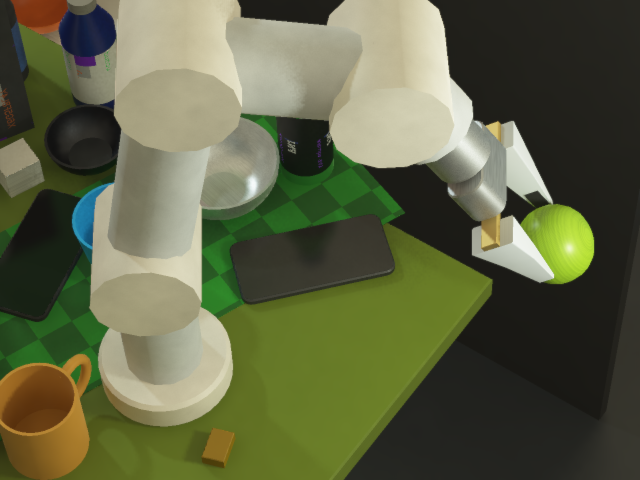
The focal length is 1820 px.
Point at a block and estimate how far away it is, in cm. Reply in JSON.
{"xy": [218, 448], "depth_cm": 170.5}
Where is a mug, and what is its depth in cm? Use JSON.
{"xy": [40, 410], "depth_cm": 174.6}
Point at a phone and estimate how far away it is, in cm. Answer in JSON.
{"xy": [39, 257], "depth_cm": 185.1}
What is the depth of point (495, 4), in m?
2.045
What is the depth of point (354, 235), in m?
1.855
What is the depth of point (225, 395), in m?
1.755
